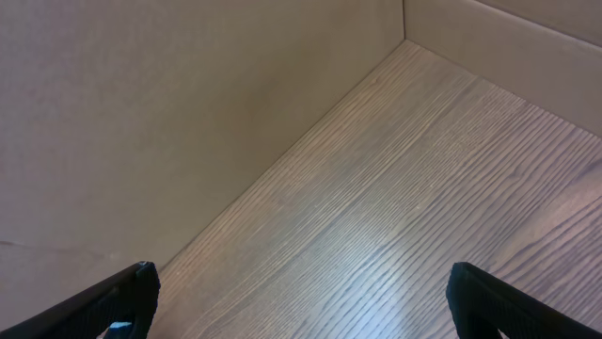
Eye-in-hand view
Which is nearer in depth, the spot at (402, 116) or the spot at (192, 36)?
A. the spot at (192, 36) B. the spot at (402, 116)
A. the spot at (192, 36)
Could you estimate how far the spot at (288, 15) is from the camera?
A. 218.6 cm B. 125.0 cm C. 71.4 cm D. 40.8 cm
D. 40.8 cm
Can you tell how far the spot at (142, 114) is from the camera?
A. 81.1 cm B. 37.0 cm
B. 37.0 cm
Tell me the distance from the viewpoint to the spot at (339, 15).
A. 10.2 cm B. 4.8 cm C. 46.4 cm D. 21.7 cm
C. 46.4 cm
